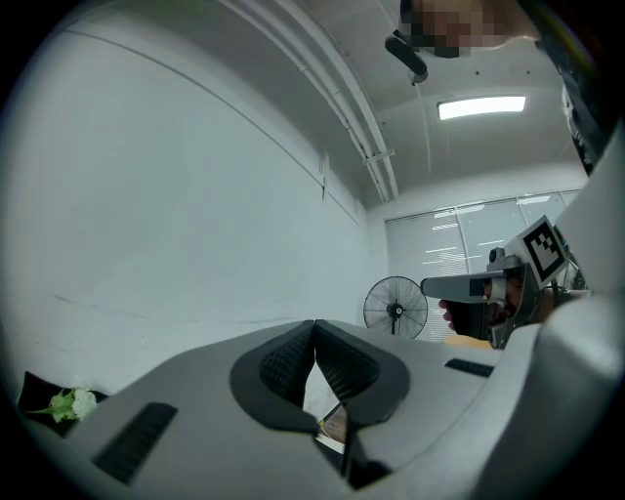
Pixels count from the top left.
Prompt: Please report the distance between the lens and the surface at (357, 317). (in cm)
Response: 156 cm, roughly.

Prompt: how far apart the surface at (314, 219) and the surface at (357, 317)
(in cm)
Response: About 121 cm, straight-line.

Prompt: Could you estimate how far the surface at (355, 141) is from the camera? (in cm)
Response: Maybe 132 cm.

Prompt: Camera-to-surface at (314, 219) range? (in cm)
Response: Roughly 112 cm.

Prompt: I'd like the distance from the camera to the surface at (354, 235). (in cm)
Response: The surface at (354, 235) sits about 179 cm away.

